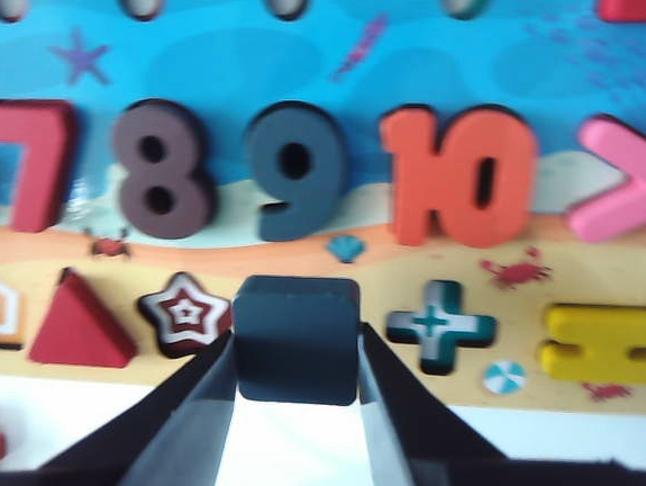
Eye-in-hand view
**Question:** Give me the depth of pixel column 289, row 462.
1: 7 in
2: 13 in
3: 23 in
**Answer:** 1

**Question:** Give me the depth of pixel column 200, row 271.
1: 6 in
2: 12 in
3: 3 in
**Answer:** 1

**Question:** Give me the depth of pixel column 633, row 264.
1: 4 in
2: 2 in
3: 6 in
**Answer:** 3

**Question:** Give me the depth of pixel column 6, row 224.
1: 6 in
2: 3 in
**Answer:** 1

